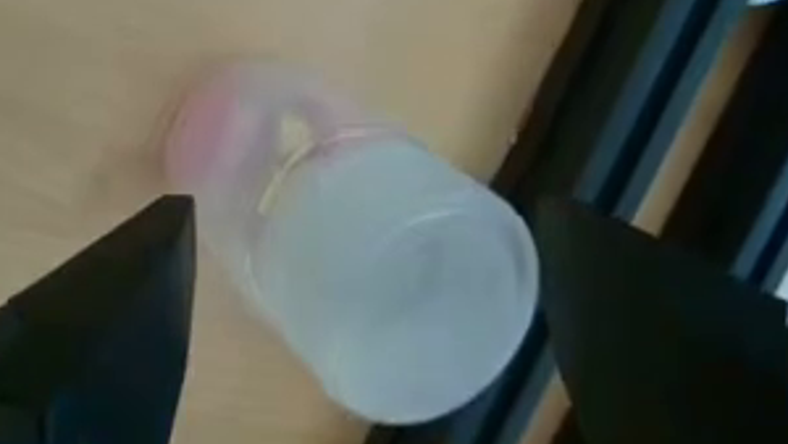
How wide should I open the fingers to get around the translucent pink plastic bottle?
3.0 cm.
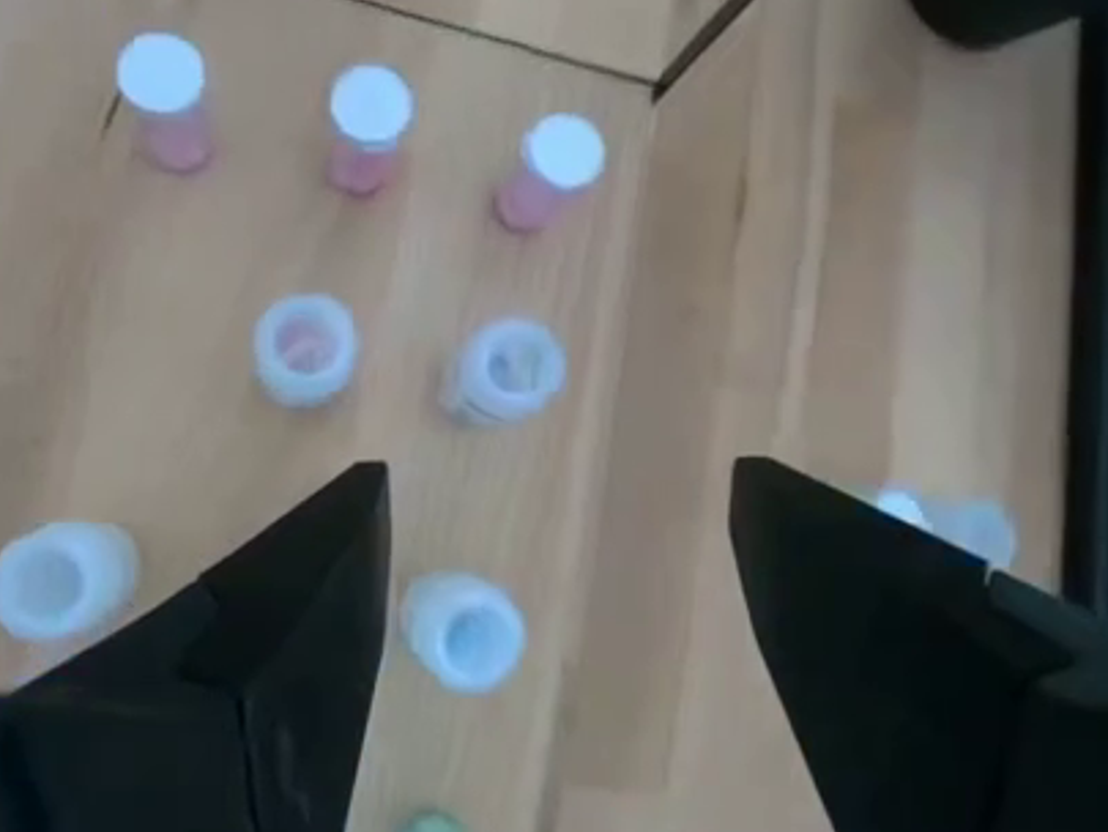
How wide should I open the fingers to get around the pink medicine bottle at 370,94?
2.3 cm.
